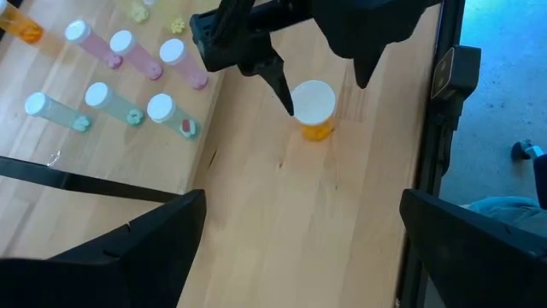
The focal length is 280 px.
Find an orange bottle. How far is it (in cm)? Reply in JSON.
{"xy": [20, 26], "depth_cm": 45.4}
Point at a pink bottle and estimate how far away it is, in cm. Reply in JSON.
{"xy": [126, 47], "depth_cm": 28.9}
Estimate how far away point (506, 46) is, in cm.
111.4
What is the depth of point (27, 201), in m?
0.391
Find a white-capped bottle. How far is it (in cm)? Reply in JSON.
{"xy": [43, 107], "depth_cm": 29.0}
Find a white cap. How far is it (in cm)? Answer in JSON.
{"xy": [314, 97], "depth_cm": 27.4}
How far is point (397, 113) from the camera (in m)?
0.324
